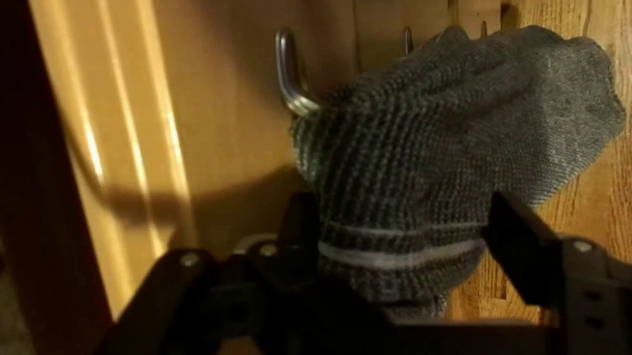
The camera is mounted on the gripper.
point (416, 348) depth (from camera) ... 8 cm.
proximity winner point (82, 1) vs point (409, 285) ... Point (82, 1).
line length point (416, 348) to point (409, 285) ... 8 cm.
